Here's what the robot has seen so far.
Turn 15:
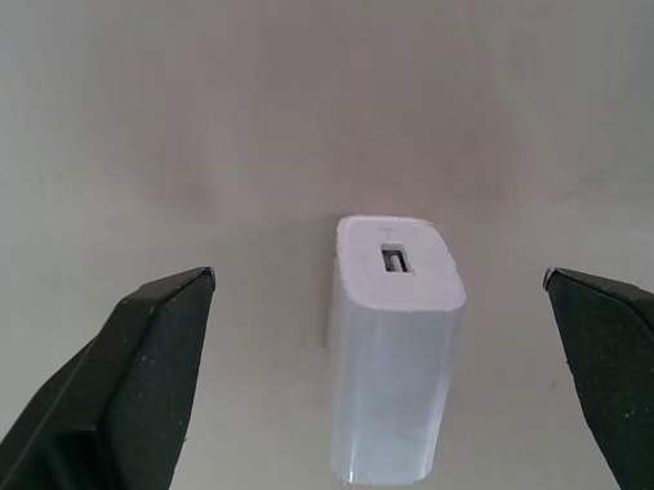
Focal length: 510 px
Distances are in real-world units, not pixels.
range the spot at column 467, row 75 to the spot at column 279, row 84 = 4 centimeters
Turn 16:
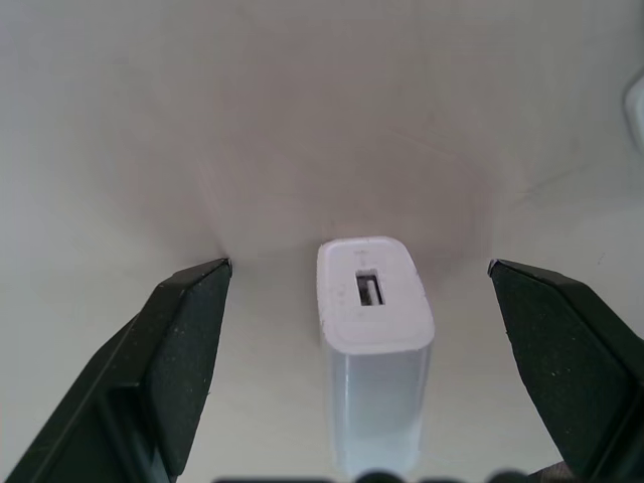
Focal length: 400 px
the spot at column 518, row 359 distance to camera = 9 centimeters
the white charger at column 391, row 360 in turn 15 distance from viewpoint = 9 centimeters
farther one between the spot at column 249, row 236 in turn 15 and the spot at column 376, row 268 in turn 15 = the spot at column 249, row 236 in turn 15
